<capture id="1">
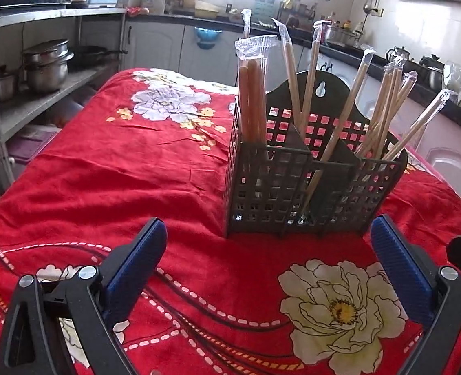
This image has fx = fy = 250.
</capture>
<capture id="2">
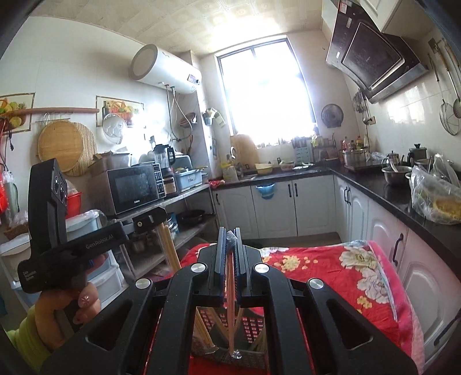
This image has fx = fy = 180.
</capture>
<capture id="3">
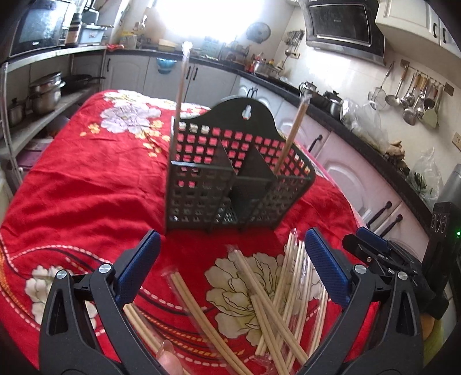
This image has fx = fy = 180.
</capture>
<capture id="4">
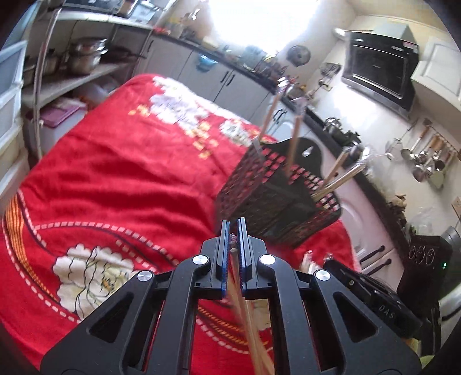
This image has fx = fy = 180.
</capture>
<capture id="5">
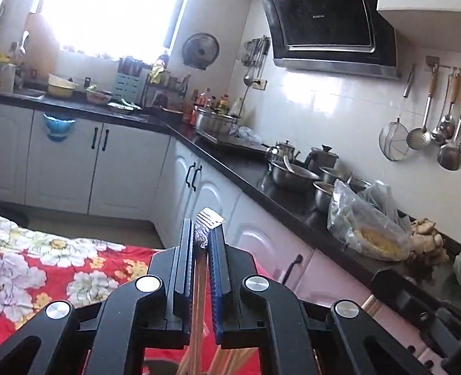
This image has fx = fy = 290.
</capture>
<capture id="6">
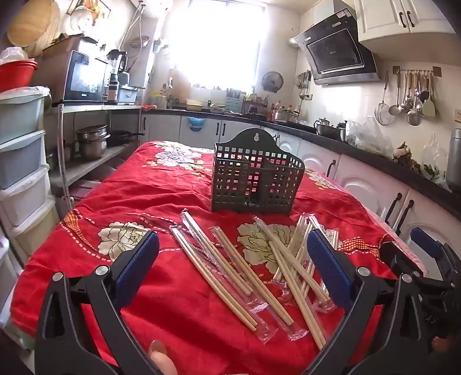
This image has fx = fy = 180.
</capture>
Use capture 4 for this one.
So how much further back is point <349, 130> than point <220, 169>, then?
0.726 m.
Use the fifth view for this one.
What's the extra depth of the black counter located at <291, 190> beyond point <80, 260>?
0.472 m.
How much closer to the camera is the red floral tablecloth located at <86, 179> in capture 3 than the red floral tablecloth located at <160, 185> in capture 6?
0.193 m.
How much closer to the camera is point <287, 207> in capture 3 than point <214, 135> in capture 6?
1.525 m.
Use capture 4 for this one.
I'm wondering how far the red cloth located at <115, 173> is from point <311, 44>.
2.499 m.
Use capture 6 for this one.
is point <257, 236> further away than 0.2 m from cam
Yes.
